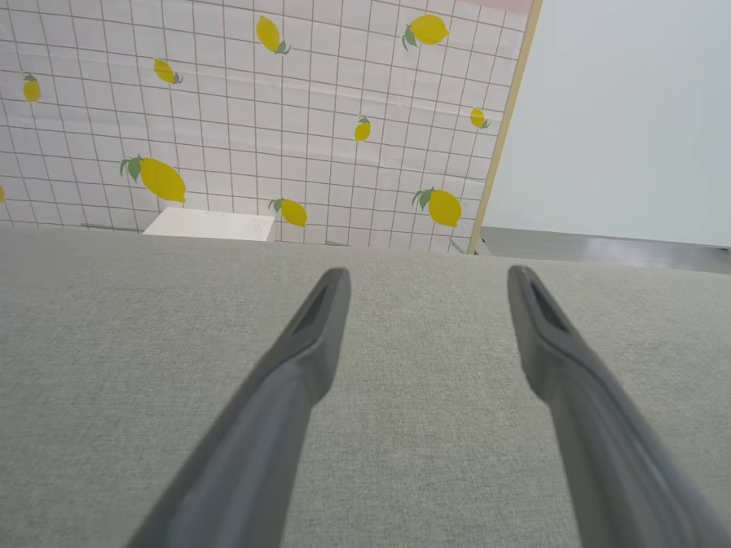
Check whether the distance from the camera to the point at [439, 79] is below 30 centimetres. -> No
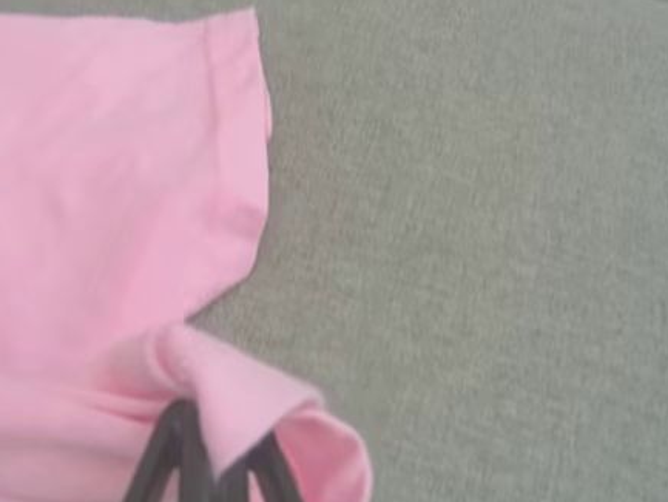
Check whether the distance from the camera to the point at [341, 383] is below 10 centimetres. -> No
